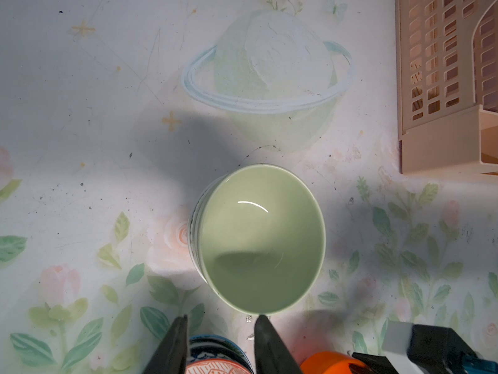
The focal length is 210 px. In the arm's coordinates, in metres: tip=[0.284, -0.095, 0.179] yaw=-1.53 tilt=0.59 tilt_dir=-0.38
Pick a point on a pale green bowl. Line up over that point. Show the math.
Pale green bowl: at (261, 204)
Spot straight below the gripper: (184, 252)
Gap right in the picture: about 0.093 m
Gap up in the picture: about 0.055 m
Picture right, in the arm's axes = (cos(yaw), sin(yaw)) = (cos(-1.53), sin(-1.53)) = (0.041, -0.999)
Picture up, in the arm's axes = (-sin(yaw), cos(yaw)) = (0.999, 0.041)
Move = gap right * picture right + gap up * picture up = 0.093 * (0.041, -0.999) + 0.055 * (0.999, 0.041) = (0.059, -0.091) m
New position = tip + move = (0.284, -0.095) + (0.059, -0.091) = (0.343, -0.186) m
Length of the move = sqrt(0.059^2 + (-0.091)^2) = 0.108 m
Lined up to begin with (within 0.02 m)? 0.108 >= 0.02, so no
